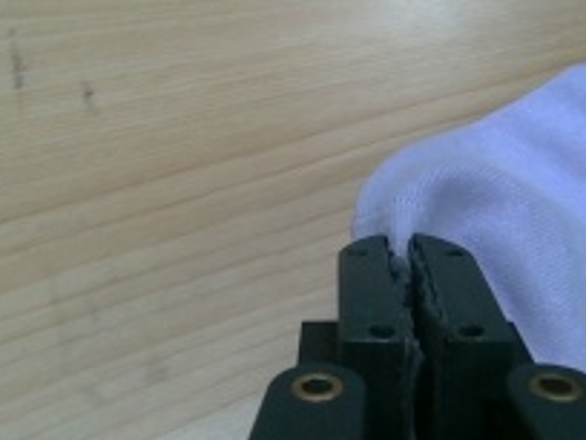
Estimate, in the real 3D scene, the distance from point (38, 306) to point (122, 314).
0.9 inches
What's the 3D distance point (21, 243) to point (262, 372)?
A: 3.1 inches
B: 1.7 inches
A: 3.1 inches
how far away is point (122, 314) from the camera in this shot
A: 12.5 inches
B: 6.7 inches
B: 6.7 inches
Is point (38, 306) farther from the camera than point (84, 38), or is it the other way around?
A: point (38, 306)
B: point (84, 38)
B: point (84, 38)
